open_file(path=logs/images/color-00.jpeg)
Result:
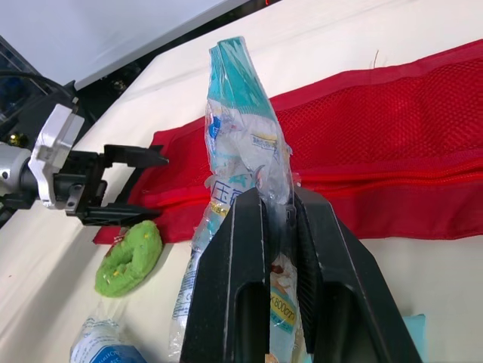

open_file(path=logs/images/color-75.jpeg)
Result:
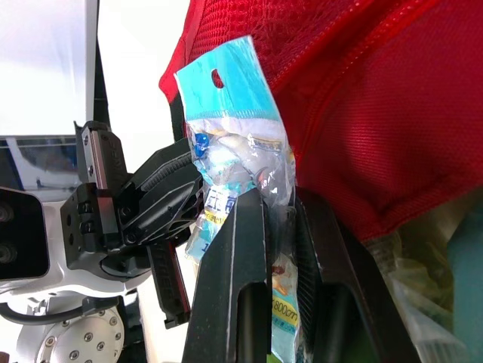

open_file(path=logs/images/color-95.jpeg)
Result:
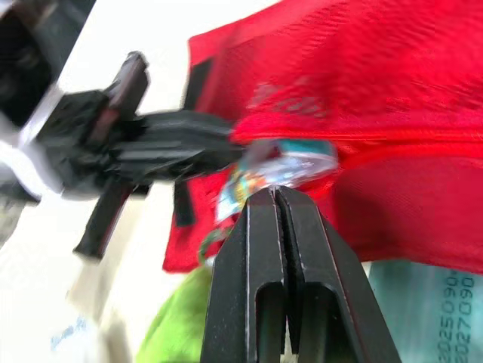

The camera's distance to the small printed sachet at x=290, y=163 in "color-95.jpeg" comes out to 11.5 cm.
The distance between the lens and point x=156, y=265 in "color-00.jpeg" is 26.7 cm.
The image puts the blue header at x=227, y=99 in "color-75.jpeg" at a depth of 8.8 cm.
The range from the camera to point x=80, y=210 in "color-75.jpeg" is 13.3 cm.
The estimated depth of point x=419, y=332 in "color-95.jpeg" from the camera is 10.1 cm.
